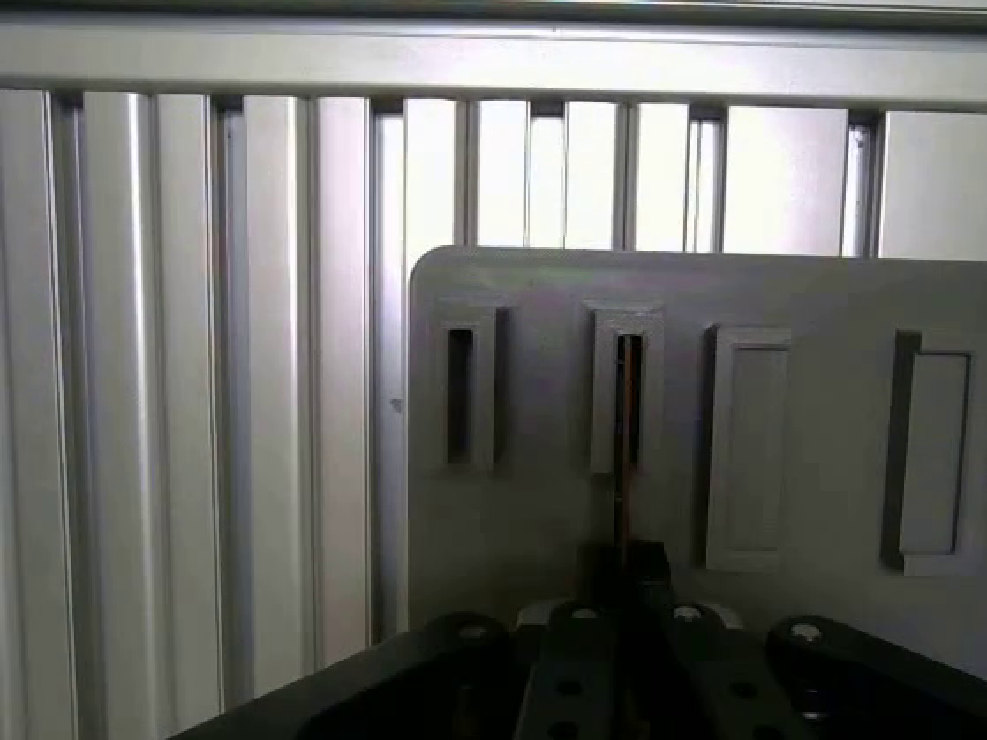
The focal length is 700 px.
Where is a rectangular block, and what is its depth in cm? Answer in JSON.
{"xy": [940, 196], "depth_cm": 17.3}
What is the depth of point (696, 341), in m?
0.167
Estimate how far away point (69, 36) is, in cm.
16.9
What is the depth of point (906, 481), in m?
0.166
